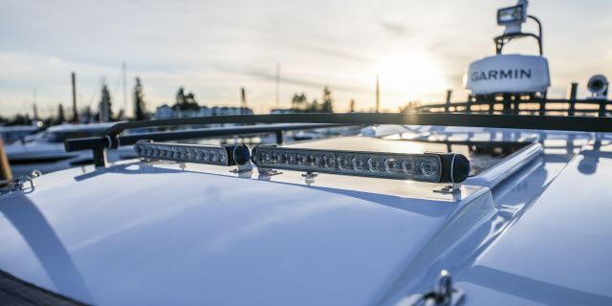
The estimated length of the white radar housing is 1.5 feet.
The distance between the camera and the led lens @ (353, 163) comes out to 3.8 feet.
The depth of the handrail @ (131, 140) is 5.6 feet.
